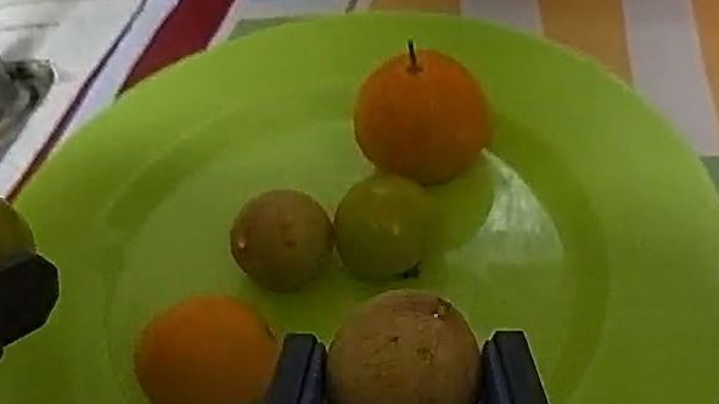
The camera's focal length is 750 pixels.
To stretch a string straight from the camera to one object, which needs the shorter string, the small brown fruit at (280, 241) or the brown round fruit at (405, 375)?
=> the brown round fruit
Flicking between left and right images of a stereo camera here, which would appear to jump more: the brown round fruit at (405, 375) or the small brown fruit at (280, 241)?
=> the brown round fruit
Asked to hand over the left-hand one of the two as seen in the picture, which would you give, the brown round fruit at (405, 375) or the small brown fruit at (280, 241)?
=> the small brown fruit
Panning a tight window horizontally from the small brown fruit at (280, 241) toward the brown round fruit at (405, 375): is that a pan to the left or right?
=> right
